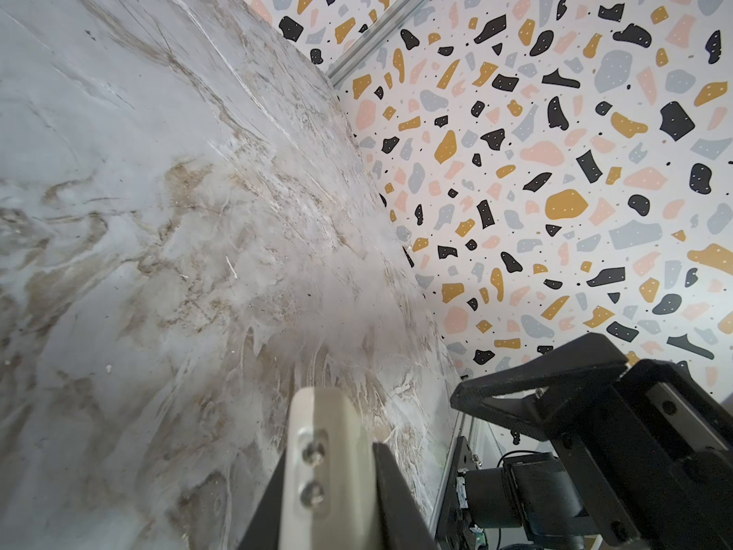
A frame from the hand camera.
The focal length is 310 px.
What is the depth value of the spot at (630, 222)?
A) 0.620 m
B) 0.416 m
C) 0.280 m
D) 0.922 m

A

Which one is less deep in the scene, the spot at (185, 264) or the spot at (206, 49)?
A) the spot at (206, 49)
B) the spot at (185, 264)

B

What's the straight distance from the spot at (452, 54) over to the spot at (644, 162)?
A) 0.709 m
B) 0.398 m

B

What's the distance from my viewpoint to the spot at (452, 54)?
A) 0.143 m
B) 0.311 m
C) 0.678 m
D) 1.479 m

C

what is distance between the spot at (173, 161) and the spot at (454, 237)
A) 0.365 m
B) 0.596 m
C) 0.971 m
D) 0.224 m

B

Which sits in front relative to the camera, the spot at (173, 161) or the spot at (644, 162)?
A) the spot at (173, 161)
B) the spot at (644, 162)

A

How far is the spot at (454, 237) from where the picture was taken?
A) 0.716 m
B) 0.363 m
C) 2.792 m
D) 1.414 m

A

